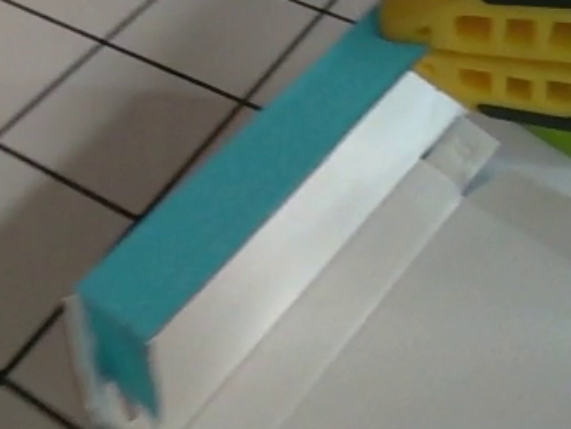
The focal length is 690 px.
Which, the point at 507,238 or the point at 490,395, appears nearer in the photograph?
the point at 490,395

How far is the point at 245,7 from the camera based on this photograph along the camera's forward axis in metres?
0.445

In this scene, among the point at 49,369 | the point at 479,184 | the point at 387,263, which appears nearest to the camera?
the point at 49,369

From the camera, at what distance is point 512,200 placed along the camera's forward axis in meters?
0.361

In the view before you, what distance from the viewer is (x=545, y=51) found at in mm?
191

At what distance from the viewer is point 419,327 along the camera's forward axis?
1.019ft

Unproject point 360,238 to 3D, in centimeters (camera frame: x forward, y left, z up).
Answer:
(33.7, -3.5, -1.2)

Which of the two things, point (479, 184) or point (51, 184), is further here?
point (479, 184)

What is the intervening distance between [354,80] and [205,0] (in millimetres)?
275

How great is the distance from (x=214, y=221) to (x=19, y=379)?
0.157m

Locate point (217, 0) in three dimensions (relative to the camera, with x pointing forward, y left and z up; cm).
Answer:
(44.7, 4.4, 13.9)

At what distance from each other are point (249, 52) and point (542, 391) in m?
0.244

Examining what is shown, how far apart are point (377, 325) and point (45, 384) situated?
0.145 m

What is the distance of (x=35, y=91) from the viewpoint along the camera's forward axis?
381 millimetres

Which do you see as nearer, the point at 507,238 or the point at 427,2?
the point at 427,2

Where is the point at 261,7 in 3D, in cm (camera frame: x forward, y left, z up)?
(44.6, 1.6, 13.3)

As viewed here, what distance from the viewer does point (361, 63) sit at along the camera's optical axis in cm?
20.5

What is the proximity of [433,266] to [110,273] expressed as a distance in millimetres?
205

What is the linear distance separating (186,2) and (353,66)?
0.271m

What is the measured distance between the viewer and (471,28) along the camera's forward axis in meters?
0.197

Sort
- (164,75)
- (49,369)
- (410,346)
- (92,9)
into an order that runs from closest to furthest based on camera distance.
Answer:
(49,369) → (410,346) → (164,75) → (92,9)

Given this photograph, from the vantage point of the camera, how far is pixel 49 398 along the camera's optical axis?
0.272 metres

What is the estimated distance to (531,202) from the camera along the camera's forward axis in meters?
0.362
